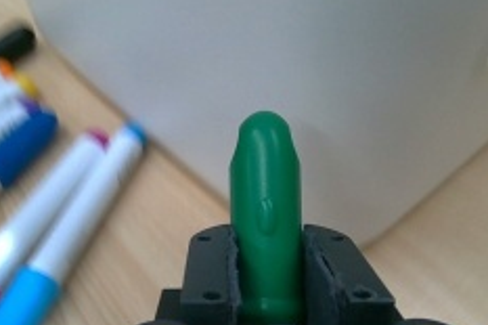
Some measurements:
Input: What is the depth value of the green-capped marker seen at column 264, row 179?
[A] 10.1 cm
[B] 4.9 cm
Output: A
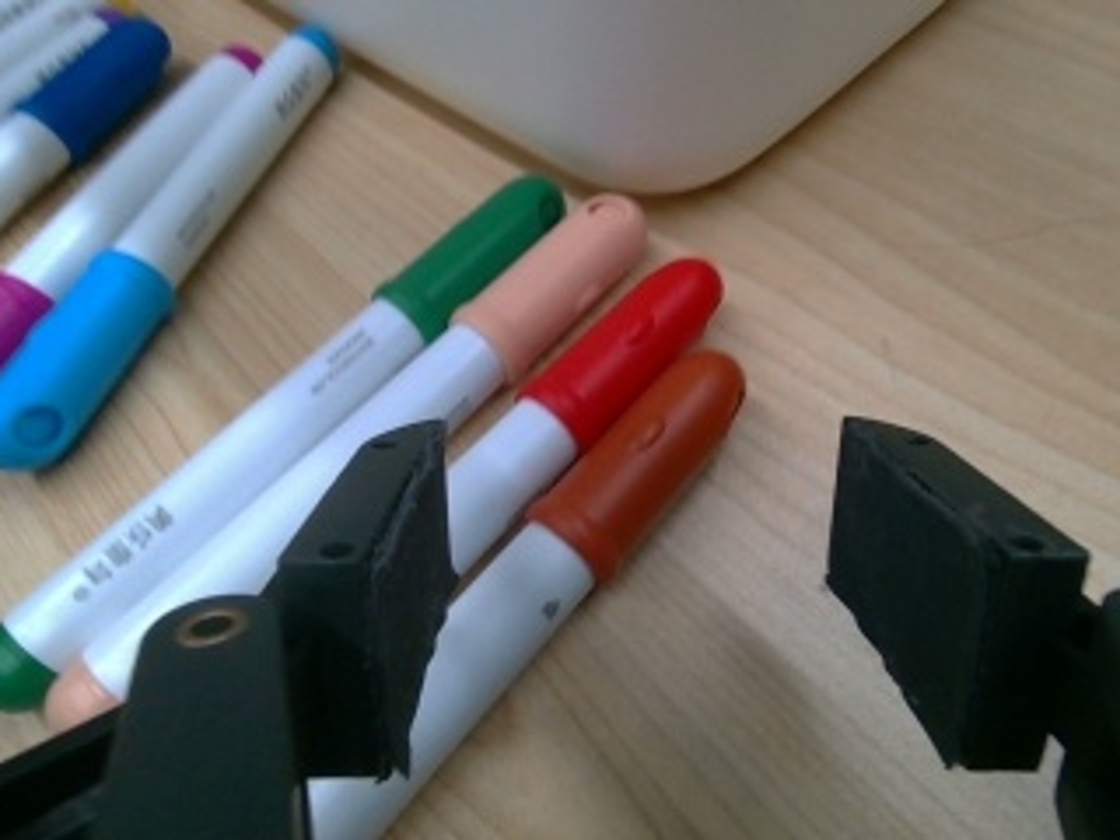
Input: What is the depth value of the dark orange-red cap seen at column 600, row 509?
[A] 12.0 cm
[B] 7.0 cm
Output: A
